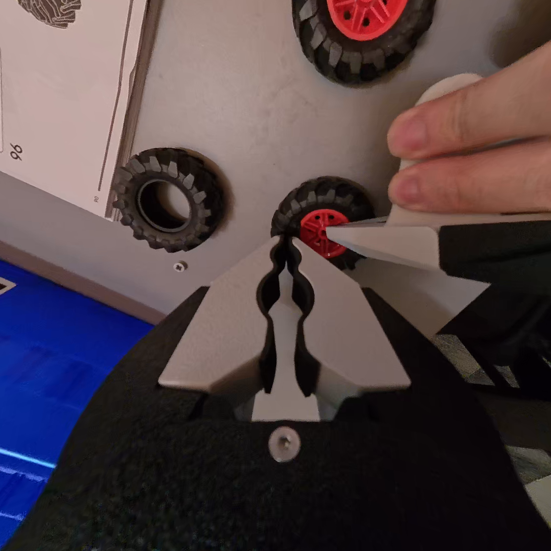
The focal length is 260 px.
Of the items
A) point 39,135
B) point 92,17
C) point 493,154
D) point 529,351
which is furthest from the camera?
point 529,351

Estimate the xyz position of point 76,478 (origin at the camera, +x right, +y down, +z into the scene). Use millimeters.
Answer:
(-37, 38, 52)

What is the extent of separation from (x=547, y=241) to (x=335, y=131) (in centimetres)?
10.8

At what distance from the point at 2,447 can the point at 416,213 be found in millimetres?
200

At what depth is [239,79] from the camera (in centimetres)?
12.7

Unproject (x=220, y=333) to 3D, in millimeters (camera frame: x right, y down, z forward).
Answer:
(-16, 17, 79)

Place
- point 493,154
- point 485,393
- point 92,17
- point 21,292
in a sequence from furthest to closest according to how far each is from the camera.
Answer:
point 485,393 → point 21,292 → point 92,17 → point 493,154

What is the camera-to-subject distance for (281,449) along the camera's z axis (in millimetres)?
54

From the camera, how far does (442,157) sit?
79 millimetres

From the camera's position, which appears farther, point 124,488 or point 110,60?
point 110,60

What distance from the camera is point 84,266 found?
0.641 ft

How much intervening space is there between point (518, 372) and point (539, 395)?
35 mm

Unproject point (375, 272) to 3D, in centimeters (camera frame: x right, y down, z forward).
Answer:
(7.0, -0.3, 17.9)

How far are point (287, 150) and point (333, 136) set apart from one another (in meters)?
0.025

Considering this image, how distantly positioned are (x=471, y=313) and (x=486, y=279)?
24.5 cm

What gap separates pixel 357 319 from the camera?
0.083 m

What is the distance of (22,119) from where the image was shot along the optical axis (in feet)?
0.470

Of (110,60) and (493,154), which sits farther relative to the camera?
(110,60)

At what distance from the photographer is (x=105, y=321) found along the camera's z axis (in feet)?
0.660

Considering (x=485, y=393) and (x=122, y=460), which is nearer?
(x=122, y=460)

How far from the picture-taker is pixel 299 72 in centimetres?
12.3

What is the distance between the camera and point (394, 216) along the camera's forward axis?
0.318 ft
